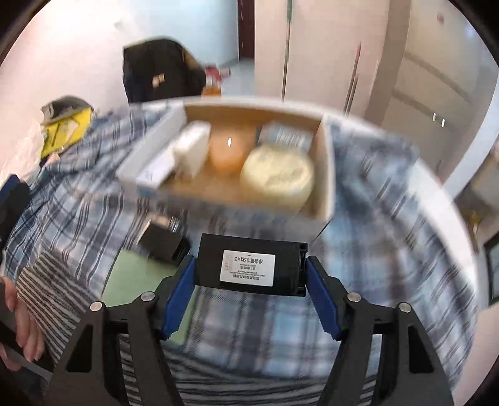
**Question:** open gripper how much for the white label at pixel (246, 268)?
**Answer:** That'd be about 19 mm.

